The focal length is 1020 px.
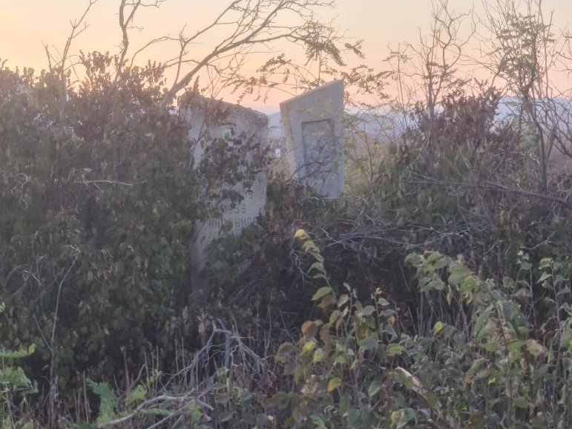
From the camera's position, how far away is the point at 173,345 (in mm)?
6472

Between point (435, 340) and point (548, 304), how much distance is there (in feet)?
7.16

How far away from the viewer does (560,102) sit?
709 centimetres

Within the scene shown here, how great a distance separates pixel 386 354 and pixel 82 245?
9.95ft

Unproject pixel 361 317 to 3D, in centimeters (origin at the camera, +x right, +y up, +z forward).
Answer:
(28, -38, 375)

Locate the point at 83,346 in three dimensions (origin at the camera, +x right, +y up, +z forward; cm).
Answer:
(-124, -81, 631)

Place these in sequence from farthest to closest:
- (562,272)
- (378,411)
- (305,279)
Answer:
(305,279) → (562,272) → (378,411)

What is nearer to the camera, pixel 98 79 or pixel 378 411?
pixel 378 411

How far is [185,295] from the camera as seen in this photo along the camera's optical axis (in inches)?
276

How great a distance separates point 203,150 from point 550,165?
257 centimetres

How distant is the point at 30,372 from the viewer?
609cm

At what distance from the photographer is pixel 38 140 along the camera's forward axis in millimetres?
6485

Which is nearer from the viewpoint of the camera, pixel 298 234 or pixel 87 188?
pixel 298 234

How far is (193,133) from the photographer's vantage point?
7764mm

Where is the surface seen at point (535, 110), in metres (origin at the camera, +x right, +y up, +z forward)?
(1.69, 0.71, 6.84)

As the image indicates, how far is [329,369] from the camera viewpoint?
154 inches

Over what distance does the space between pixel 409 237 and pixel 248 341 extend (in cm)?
140

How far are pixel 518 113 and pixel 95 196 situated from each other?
341 centimetres

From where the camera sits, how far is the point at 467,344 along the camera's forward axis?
12.2ft

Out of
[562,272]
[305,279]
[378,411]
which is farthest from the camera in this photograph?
[305,279]

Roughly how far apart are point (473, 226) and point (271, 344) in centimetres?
162

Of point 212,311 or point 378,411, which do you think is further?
point 212,311

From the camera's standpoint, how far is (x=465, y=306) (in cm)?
576
